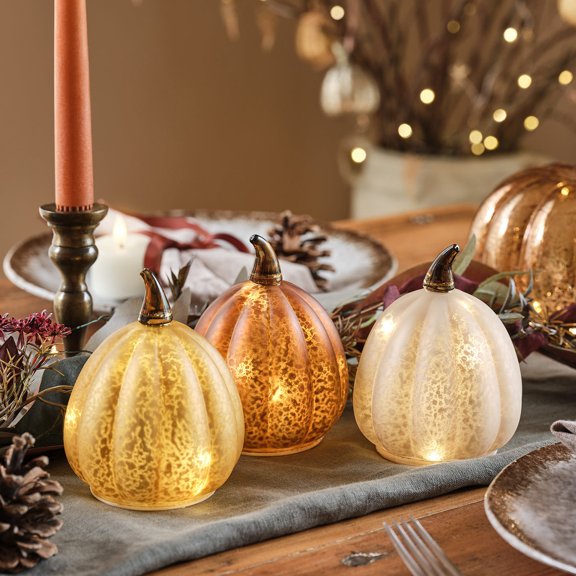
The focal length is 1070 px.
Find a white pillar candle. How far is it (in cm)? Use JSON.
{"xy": [119, 264], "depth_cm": 92.0}
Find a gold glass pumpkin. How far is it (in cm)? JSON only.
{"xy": [154, 415], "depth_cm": 59.1}
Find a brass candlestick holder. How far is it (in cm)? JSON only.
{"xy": [73, 267], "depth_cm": 72.0}
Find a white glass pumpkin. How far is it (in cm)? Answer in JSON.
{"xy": [438, 375], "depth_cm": 63.6}
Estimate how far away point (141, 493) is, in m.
0.601
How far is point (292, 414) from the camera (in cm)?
65.6
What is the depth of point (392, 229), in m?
1.256
